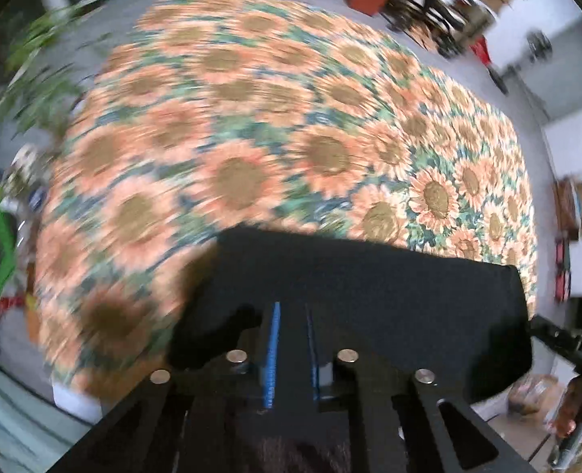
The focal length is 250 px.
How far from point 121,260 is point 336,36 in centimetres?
40.1

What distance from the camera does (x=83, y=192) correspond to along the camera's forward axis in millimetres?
180

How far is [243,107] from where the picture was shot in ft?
0.756

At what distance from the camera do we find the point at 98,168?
187mm

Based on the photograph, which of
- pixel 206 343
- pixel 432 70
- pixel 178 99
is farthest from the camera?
pixel 432 70

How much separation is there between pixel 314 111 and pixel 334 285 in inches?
7.32

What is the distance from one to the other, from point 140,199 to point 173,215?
38mm

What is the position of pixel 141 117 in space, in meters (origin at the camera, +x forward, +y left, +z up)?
(0.205, 0.157, 0.126)

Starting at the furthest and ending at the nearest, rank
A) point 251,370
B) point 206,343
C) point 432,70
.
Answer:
point 432,70 → point 206,343 → point 251,370

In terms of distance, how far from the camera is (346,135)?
9.91 inches

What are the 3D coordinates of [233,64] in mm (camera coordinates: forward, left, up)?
(236, 68, 203)

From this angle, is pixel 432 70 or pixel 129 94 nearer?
pixel 129 94

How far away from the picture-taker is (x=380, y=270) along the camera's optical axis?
0.197 meters

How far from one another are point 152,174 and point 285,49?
0.746 feet

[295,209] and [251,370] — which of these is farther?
[295,209]

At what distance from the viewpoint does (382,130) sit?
0.264 meters

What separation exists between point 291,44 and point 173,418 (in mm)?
373

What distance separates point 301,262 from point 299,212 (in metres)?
0.057

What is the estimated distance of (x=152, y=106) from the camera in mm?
209

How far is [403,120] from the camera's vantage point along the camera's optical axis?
27.6 centimetres

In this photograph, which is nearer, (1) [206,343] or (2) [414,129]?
(1) [206,343]

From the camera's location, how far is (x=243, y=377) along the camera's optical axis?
0.068 meters

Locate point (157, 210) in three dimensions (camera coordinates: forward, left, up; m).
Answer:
(0.196, 0.118, 0.023)
